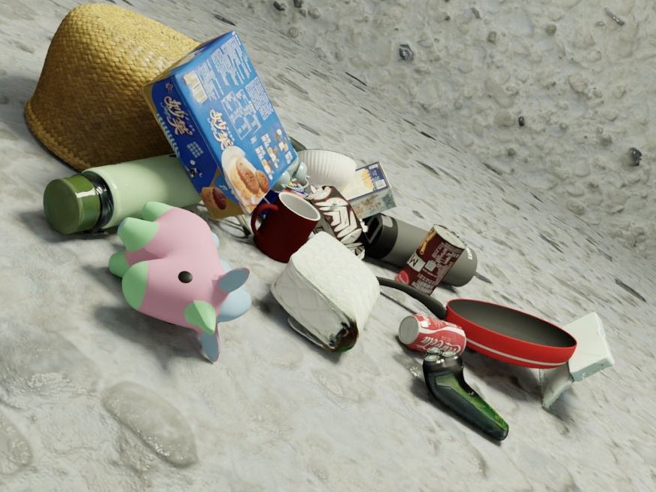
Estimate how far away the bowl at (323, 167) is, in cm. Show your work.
Opposite edges: (297, 154), (356, 166)
True size ~ 10.8 cm
Size in pixels = sqrt((356 - 297)**2 + (166 - 154)**2) = 60 px
Focal length ~ 690 px
Distance = focal length * true size / size in pixels = 690 * 10.8 / 60 = 124.2 cm
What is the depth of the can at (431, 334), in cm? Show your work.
Opposite edges: (398, 328), (465, 345)
True size ~ 10.4 cm
Size in pixels = sqrt((465 - 398)**2 + (345 - 328)**2) = 69 px
Distance = focal length * true size / size in pixels = 690 * 10.4 / 69 = 104.0 cm
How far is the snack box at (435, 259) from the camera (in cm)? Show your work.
Opposite edges: (453, 232), (413, 287)
True size ~ 11.9 cm
Size in pixels = sqrt((453 - 413)**2 + (287 - 232)**2) = 68 px
Distance = focal length * true size / size in pixels = 690 * 11.9 / 68 = 120.8 cm
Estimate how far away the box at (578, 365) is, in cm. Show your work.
Opposite edges: (596, 313), (543, 408)
True size ~ 18.0 cm
Size in pixels = sqrt((596 - 543)**2 + (408 - 313)**2) = 109 px
Distance = focal length * true size / size in pixels = 690 * 18.0 / 109 = 113.9 cm
